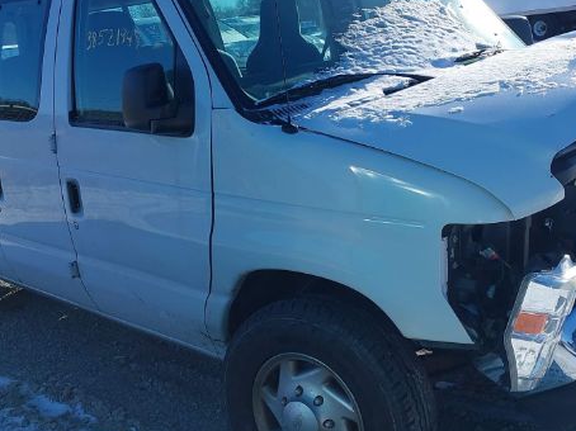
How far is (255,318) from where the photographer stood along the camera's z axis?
9.99ft

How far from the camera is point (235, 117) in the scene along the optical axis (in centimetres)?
299

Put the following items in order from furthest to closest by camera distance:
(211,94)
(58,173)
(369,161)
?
(58,173) > (211,94) > (369,161)

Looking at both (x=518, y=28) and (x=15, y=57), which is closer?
(x=15, y=57)

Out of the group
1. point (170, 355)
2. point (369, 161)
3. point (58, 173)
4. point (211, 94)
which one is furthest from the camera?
point (170, 355)

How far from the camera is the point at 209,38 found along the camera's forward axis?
3.18 metres

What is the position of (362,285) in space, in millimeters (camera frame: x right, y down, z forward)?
(259, 246, 2695)

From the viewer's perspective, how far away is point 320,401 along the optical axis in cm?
293

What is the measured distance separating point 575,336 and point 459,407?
1.17 m

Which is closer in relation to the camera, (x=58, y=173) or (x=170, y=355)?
(x=58, y=173)

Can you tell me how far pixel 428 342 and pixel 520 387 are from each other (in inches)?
13.4

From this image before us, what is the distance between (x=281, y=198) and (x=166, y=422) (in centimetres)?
164

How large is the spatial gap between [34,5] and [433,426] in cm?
289

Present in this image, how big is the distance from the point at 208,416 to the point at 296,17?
2.04 meters

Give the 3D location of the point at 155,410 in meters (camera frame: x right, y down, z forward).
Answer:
(-0.70, 1.03, 4.06)

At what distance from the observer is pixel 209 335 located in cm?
339

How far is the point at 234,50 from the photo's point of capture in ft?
10.6

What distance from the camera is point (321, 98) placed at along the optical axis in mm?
3080

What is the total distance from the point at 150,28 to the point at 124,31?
20cm

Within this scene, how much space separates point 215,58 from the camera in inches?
123

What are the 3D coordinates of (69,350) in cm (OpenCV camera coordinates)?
(-142, 87, 495)

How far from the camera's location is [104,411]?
13.5 feet

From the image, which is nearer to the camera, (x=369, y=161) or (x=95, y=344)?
(x=369, y=161)
